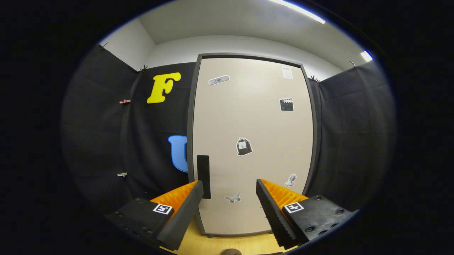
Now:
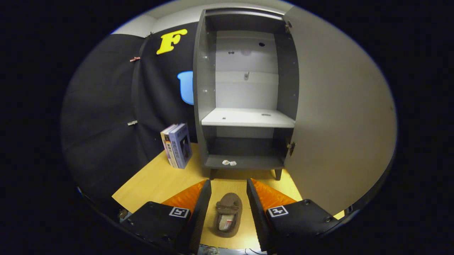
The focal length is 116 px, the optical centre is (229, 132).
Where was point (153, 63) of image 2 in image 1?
[143, 113]
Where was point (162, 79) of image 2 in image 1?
[152, 135]
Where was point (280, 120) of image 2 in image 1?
hidden
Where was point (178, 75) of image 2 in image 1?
[170, 139]
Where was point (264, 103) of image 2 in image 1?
hidden
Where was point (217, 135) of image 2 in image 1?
hidden
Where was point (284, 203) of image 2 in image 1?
on the gripper
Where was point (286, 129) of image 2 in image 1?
hidden
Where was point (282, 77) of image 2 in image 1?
hidden
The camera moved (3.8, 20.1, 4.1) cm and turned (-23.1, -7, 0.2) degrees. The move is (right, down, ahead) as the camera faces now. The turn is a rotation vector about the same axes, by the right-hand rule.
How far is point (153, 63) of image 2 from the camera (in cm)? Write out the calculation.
Same point in image 1: (143, 113)
Lens distortion: too large to triangulate
Estimated depth ≈ 62.5 cm
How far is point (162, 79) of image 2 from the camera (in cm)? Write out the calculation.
Same point in image 1: (152, 135)
Lens distortion: too large to triangulate
Estimated depth ≈ 69.4 cm
